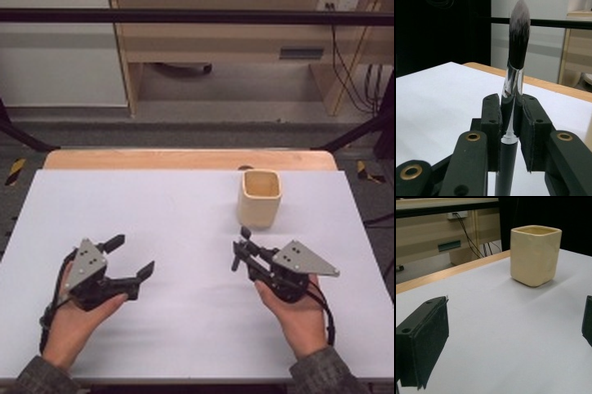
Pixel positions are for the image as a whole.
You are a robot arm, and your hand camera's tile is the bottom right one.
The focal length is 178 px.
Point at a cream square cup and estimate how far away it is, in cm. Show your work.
Location: (535, 255)
Endpoints: (510, 256), (558, 256)
Span in pixels = 558 - 510 = 48 px
Physical span ~ 9.6 cm
Depth = focal length * physical span / span in pixels = 178 * 9.6 / 48 = 35.6 cm
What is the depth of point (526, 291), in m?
0.364
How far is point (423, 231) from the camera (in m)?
1.315
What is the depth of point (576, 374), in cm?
20.2
